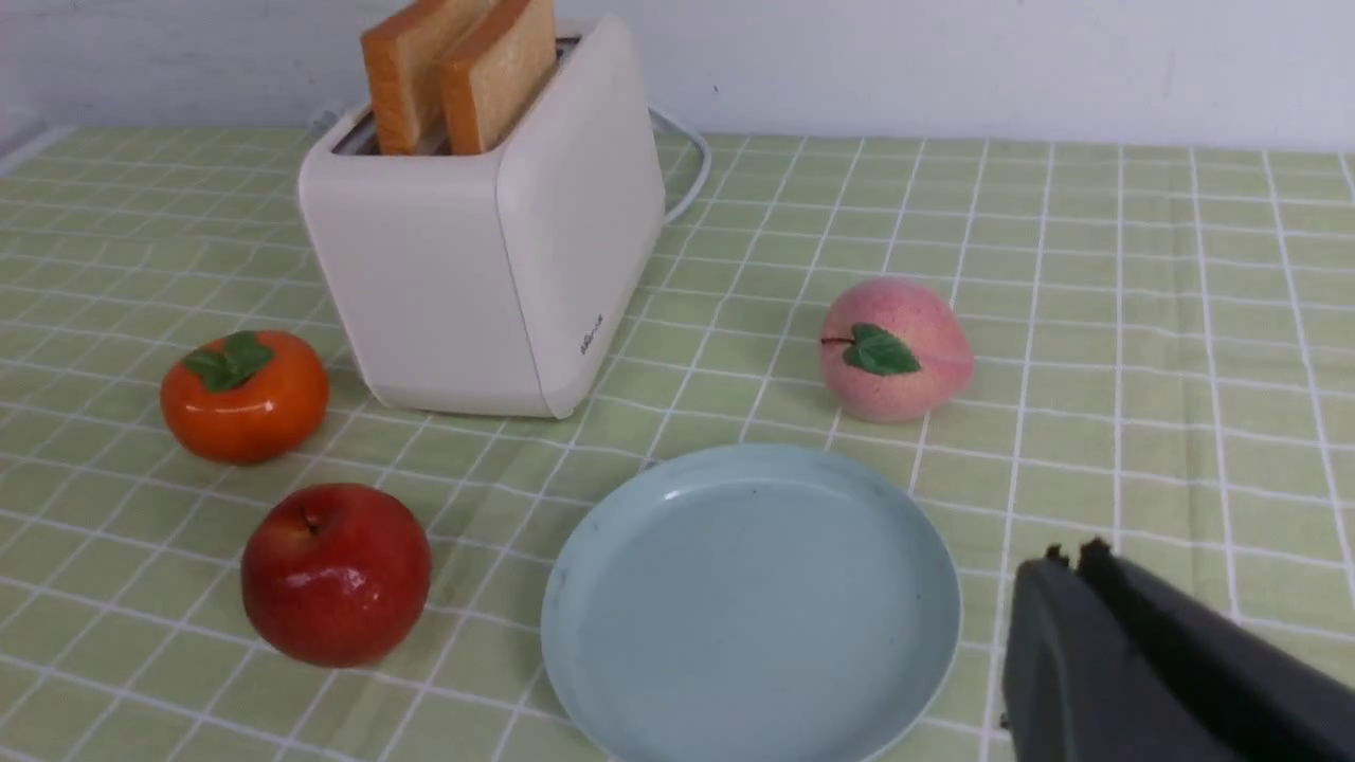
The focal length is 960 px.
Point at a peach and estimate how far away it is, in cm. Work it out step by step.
Pixel: (896, 356)
Edges: (862, 282), (919, 416)
Size in the image = sqrt((919 - 862)^2 + (416 - 282)^2) = 146 px
Physical size ≈ 7.6 cm
Distance from the camera = focal length * physical size / size in the image = 960 * 7.6 / 146 = 50.0 cm
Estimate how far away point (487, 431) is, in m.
0.57
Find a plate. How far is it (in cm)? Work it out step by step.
Pixel: (750, 610)
Edges: (543, 603), (960, 603)
Size in the image = 960 - 543 = 417 px
Physical size ≈ 18.8 cm
Distance from the camera = focal length * physical size / size in the image = 960 * 18.8 / 417 = 43.3 cm
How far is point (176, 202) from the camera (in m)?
0.87
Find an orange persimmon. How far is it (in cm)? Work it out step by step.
Pixel: (247, 384)
Edges: (219, 338), (272, 457)
Size in the image = sqrt((272 - 219)^2 + (457 - 338)^2) = 130 px
Physical size ≈ 7.9 cm
Distance from the camera = focal length * physical size / size in the image = 960 * 7.9 / 130 = 58.3 cm
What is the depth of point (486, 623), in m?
0.46
